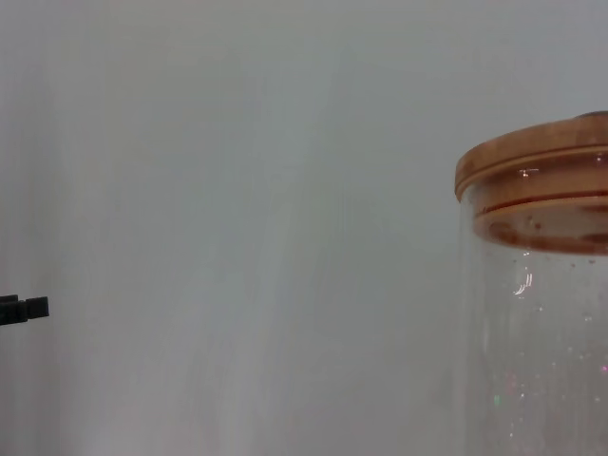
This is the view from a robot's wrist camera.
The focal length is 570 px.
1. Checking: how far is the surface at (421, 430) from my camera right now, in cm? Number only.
39.2
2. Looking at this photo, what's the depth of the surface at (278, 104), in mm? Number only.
452
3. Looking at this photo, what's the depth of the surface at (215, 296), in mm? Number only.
452
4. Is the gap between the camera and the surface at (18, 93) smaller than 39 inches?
Yes.
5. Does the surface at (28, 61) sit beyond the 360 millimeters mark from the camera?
Yes.
